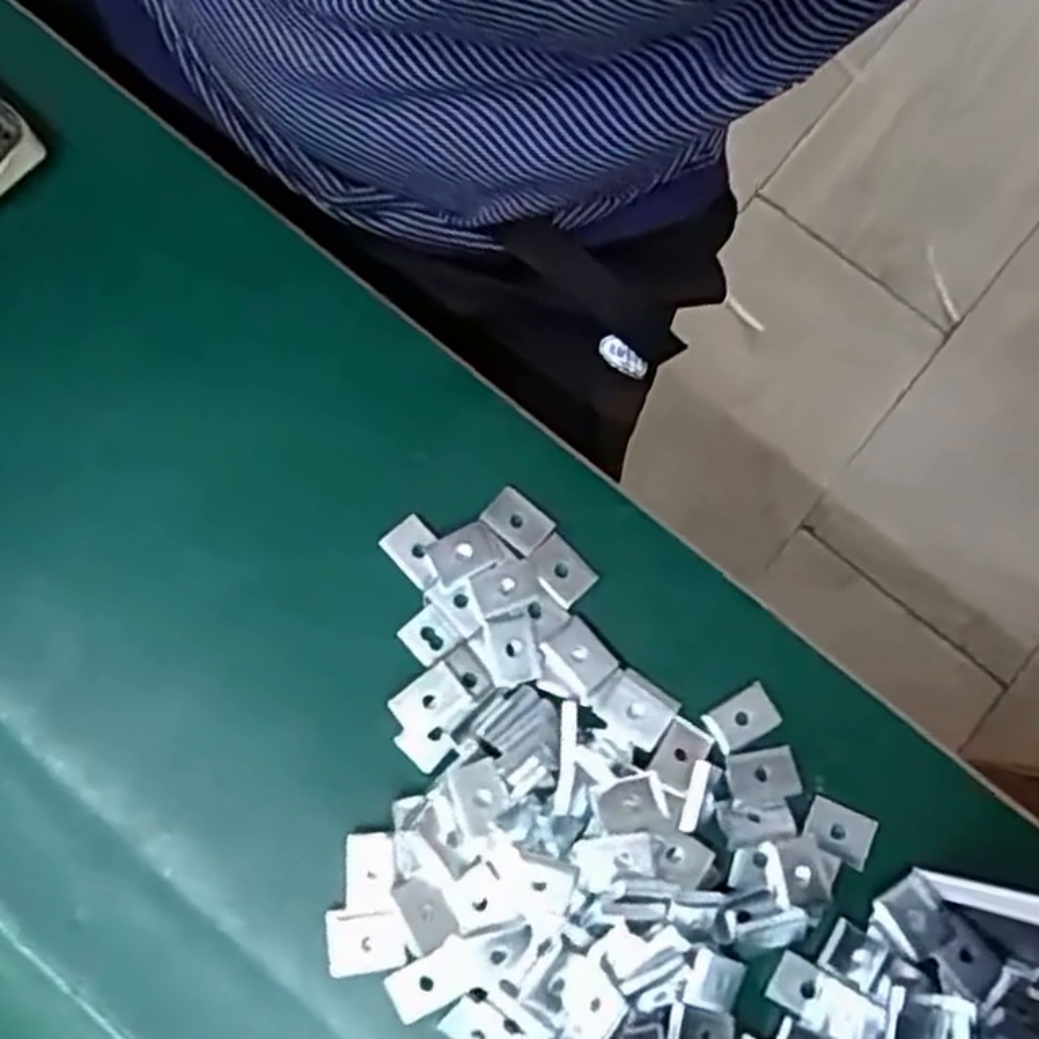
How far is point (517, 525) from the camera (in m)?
0.43
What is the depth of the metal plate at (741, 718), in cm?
41.6
